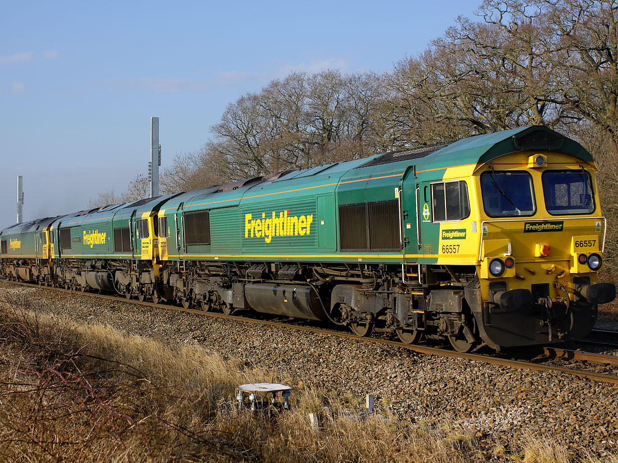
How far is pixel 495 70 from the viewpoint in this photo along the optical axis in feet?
84.8

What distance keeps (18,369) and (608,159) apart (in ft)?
63.5

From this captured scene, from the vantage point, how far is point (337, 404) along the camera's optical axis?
7.65 meters

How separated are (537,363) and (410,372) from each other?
2.18 meters

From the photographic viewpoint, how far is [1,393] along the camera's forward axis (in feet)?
18.0

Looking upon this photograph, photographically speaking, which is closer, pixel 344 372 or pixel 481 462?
pixel 481 462

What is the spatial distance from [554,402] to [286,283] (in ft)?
26.0

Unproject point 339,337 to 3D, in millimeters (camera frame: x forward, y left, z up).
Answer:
(12183, -662, -2276)

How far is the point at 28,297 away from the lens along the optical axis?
79.0 feet

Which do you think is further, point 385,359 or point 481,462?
point 385,359

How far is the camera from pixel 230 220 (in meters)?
16.2

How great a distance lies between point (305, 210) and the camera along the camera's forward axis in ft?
43.4

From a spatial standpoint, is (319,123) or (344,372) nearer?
(344,372)

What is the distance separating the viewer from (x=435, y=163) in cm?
996

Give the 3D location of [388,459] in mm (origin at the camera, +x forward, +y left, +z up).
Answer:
(5845, -821, -2348)

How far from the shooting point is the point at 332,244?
12429 mm

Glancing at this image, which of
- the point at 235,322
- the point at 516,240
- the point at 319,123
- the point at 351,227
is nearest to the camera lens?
the point at 516,240

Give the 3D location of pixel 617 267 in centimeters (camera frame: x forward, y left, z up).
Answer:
(1825, -1000, -116)

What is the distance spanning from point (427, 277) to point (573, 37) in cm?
1907

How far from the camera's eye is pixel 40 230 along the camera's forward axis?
107 ft

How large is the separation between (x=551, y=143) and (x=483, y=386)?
4431 mm

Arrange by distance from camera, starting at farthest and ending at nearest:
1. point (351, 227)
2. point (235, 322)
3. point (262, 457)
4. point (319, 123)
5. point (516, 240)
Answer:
point (319, 123), point (235, 322), point (351, 227), point (516, 240), point (262, 457)

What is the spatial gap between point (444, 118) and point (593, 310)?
1786 cm
